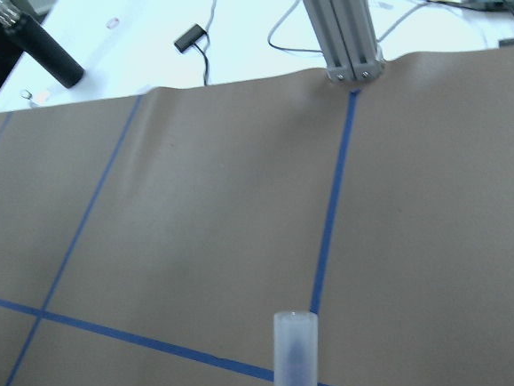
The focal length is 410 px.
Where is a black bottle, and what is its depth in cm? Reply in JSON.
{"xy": [22, 28], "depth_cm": 95.1}
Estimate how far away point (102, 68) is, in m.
1.08
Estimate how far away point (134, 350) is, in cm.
48.5
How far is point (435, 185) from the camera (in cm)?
42.7
